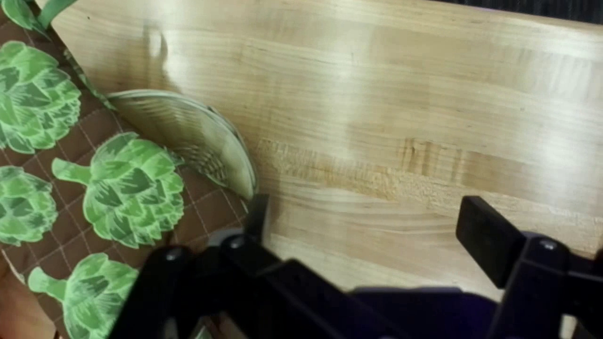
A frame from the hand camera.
- How far is the pale woven bowl seen at (188, 127) beyond the spot at (131, 203) as seen from the camera? Measure in millimetres.
- Something like 48 millimetres.
- Report the depth value at the spot at (297, 103). Measure in millimetres.
- 289 millimetres.
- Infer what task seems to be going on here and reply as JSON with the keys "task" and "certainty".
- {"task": "handling a quilted cloth and a woven basket on a table", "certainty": "low"}
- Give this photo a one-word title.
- Artichokes
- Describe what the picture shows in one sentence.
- A black gripper reaches over a pale wooden surface, with a light woven basket and a brown quilted cloth printed with green artichokes at the left.
- distance camera the spot at (282, 206)
Measure in millimetres.
- Roughly 299 millimetres.
- Let me check the distance from the spot at (131, 203) to the pale woven bowl seen at (188, 127). Measure in millimetres.
- roughly 78 millimetres
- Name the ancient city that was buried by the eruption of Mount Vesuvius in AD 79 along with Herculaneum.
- Pompeii was buried along with Herculaneum.
